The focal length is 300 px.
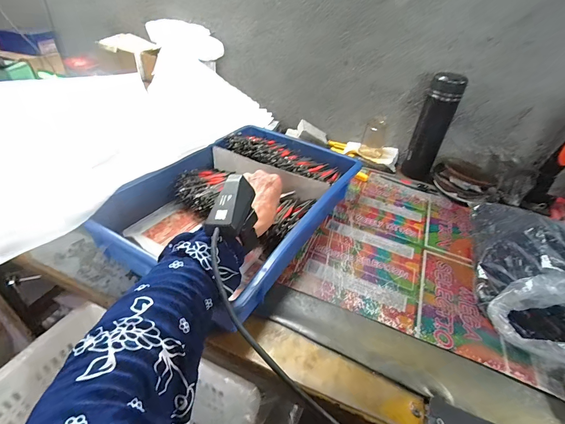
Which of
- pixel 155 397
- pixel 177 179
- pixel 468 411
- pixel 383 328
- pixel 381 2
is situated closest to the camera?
pixel 155 397

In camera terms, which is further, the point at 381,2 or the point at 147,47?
the point at 147,47

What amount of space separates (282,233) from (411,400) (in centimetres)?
26.2

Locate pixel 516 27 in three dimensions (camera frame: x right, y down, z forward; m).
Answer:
(0.414, -0.325, 0.523)

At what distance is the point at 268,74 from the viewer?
0.802 m

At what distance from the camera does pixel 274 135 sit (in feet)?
2.227

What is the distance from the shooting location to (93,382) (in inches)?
6.99

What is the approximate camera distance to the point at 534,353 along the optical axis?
0.366 meters

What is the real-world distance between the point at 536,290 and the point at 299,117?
0.648 m

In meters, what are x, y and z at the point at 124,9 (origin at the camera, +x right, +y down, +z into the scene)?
(-0.451, -0.576, 0.844)

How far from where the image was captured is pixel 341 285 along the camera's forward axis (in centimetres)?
44.1

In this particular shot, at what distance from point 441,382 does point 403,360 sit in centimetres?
4.4

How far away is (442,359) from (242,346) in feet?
0.798

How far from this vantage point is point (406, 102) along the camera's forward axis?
0.700 m

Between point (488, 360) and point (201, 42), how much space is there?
0.865 m

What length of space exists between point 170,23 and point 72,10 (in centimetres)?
38.0

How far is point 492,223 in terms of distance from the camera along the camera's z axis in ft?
1.689

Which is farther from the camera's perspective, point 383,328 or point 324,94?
point 324,94

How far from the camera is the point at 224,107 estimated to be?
654 mm

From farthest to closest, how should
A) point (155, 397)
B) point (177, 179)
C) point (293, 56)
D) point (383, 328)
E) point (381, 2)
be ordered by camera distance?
point (293, 56)
point (381, 2)
point (177, 179)
point (383, 328)
point (155, 397)

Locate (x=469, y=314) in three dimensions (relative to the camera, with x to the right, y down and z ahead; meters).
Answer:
(0.267, 0.146, 0.423)

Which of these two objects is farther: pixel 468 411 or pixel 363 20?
pixel 363 20

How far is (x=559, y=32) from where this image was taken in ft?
1.624
